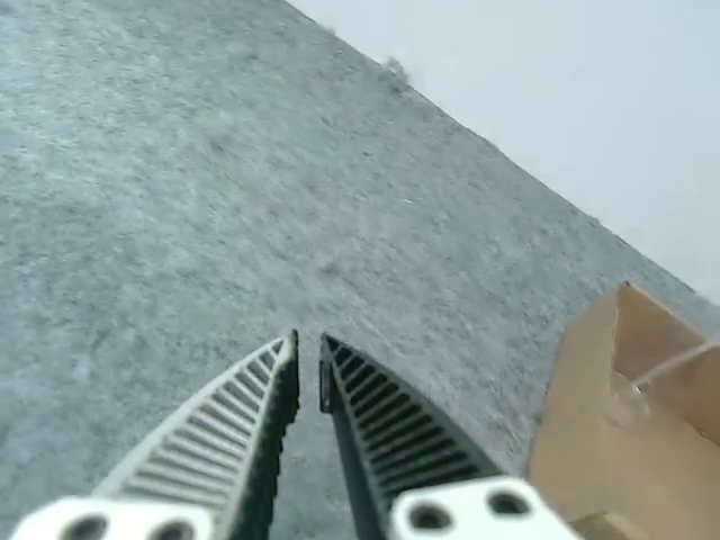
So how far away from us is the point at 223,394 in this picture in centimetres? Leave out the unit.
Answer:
10.9
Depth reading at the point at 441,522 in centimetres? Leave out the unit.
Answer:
7.6
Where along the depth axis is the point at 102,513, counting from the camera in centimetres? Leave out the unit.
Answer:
7.3
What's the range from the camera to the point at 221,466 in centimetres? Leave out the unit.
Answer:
9.1
